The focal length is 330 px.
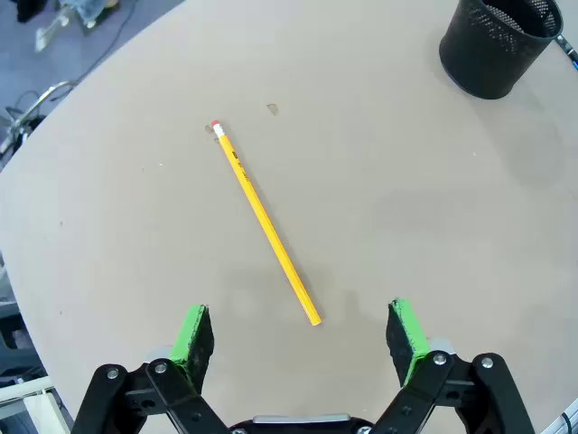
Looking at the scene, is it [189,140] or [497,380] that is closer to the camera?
[497,380]

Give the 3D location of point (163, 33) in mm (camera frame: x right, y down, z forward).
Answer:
(-135, -203, 296)

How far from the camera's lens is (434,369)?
0.306 feet

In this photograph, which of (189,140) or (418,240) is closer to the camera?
(418,240)

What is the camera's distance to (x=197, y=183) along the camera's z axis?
0.269 meters

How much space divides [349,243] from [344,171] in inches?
2.23

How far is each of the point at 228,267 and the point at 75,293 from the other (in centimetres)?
17.2

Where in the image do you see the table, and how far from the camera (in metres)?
(406, 208), 0.242 metres

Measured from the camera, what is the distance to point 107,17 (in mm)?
1387

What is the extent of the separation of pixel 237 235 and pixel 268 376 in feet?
0.383

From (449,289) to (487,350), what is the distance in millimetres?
65

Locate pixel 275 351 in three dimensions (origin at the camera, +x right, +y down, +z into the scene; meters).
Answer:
(-0.011, 0.102, 0.244)

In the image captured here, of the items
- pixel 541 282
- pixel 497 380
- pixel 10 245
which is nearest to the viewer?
pixel 497 380

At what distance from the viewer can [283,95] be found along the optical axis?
0.267 meters

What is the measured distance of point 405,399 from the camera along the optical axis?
0.082 metres

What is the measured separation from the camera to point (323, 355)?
0.238 meters

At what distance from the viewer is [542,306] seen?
21.4cm

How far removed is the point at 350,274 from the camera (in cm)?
24.3
